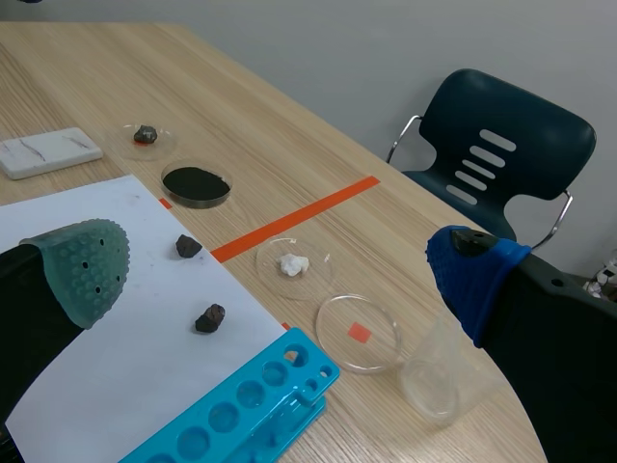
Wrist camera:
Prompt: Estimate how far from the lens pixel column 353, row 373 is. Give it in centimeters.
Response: 35.8

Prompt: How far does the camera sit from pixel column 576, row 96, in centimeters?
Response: 118.1

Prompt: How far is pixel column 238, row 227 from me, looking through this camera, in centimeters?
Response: 45.9

